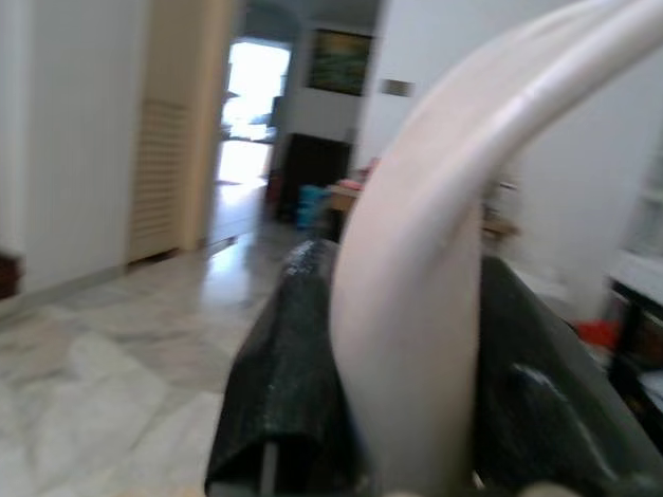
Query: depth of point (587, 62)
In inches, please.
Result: 3.2 in
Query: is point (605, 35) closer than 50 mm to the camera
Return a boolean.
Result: false
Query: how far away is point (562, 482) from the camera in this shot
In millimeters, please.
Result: 81 mm
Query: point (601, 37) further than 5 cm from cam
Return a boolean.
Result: true
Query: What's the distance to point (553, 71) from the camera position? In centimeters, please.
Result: 8.3 cm
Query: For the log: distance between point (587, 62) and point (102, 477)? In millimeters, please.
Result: 1171 mm
